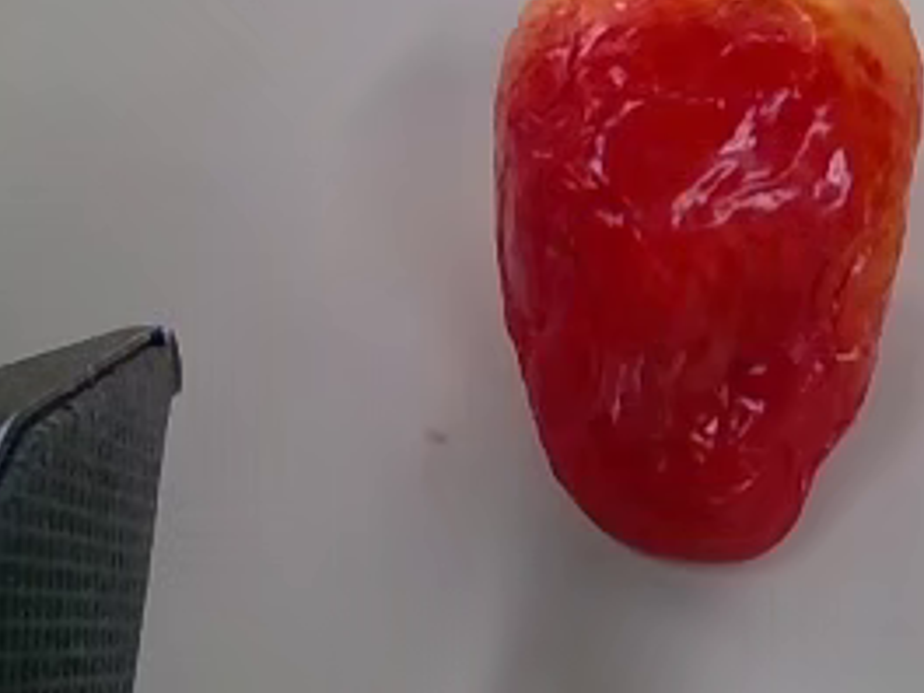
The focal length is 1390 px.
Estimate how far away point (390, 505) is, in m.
0.163
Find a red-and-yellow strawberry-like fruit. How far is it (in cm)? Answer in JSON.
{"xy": [708, 106], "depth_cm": 15.6}
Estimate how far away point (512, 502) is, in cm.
16.4
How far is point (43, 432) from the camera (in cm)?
7.6
